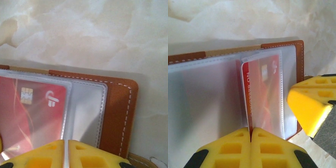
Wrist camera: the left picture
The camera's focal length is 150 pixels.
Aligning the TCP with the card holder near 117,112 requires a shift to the right.
